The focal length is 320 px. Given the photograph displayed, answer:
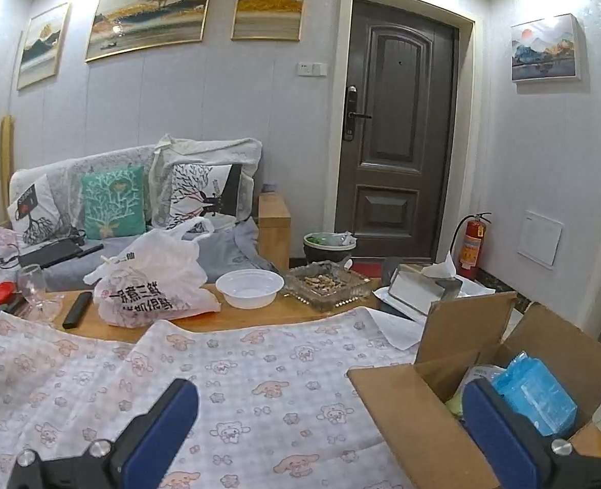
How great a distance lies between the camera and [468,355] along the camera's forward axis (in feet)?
0.963

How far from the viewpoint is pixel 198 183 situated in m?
1.549

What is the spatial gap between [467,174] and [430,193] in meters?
0.339

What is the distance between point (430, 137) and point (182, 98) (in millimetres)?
1693

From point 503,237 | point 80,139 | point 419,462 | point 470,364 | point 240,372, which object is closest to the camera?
point 419,462

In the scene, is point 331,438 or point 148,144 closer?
point 331,438

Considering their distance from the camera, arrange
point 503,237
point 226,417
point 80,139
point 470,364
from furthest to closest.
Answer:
point 503,237 > point 80,139 > point 226,417 > point 470,364

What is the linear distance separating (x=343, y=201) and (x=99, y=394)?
1968 millimetres

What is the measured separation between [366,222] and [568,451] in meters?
2.216

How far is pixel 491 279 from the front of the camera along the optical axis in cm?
185.8

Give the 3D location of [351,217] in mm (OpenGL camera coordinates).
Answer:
(352, 193, -2181)

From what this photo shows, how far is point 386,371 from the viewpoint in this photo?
0.255 meters

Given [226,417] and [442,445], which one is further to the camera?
[226,417]

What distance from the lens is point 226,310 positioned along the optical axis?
597mm

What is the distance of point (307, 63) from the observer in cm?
164.1

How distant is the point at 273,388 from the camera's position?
393mm

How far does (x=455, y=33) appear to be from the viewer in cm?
183.3

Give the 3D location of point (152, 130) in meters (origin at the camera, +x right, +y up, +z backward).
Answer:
(-0.867, 0.682, -1.605)

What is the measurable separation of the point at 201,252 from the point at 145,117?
3.201 ft

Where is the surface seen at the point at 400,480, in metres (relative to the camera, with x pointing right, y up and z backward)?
(0.100, -0.242, -0.245)

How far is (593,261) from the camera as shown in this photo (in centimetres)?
105.0

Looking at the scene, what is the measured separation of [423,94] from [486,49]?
0.662 metres
